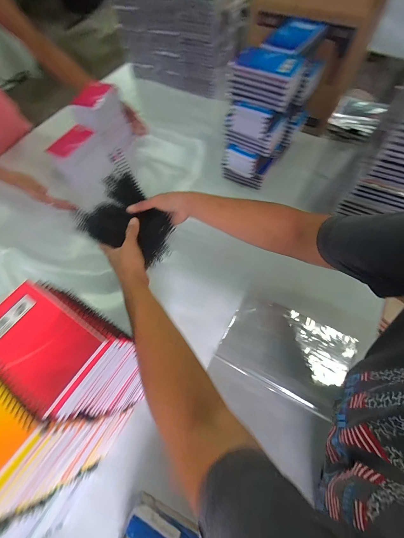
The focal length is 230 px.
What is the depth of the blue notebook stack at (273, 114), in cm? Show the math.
Opposite edges: (297, 18), (242, 185)
Real span ≈ 48.4 cm
Span in pixels = √((297 - 242)² + (185 - 18)²) = 176 px
Distance from the camera = focal length · real span / span in pixels = 230 · 48.4 / 176 = 63.2 cm
